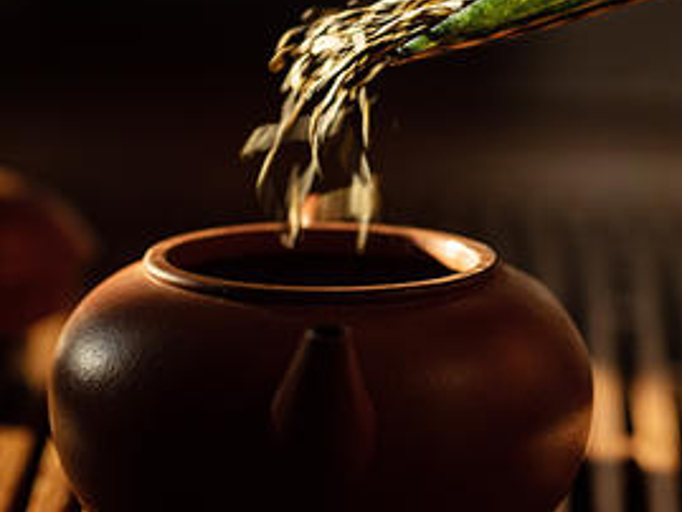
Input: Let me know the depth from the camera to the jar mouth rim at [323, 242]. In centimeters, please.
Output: 40 centimeters
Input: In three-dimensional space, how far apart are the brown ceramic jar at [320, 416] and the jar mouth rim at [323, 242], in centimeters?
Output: 5 centimeters
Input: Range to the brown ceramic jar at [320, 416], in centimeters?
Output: 35 centimeters
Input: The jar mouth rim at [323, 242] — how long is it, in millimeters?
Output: 53 millimeters
